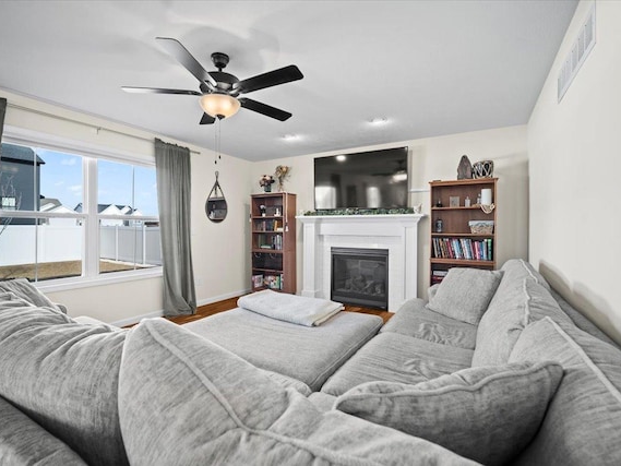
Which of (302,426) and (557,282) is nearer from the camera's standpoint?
(302,426)

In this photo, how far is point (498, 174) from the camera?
394 cm

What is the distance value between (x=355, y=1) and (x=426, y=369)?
1974 mm

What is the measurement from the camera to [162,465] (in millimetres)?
442

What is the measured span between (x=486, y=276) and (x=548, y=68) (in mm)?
1663

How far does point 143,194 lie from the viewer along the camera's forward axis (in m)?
4.02

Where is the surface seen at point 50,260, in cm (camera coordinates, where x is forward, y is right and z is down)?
(320, -279, 29)

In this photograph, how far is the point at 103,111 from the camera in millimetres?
3191

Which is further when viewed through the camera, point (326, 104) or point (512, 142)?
point (512, 142)

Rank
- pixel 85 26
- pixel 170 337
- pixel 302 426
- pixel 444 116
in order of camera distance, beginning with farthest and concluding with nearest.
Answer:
pixel 444 116 → pixel 85 26 → pixel 170 337 → pixel 302 426

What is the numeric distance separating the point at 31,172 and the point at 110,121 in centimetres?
97

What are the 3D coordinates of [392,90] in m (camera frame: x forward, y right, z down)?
(2.80, 0.73, -1.28)

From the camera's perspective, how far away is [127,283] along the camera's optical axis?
3.71 metres

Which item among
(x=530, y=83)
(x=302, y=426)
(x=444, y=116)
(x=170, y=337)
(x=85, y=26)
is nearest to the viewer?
(x=302, y=426)

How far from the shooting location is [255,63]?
2.33 m

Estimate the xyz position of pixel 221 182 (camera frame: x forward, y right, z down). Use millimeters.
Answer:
(4950, -1461, -815)

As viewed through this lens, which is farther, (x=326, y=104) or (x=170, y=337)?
(x=326, y=104)

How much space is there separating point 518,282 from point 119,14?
276 centimetres

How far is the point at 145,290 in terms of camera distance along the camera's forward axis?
3.90m

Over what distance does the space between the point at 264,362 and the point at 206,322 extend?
739mm

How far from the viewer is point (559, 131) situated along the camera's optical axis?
2129 mm

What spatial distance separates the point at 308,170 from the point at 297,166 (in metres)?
0.23

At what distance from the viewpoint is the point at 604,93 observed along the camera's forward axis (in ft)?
4.41
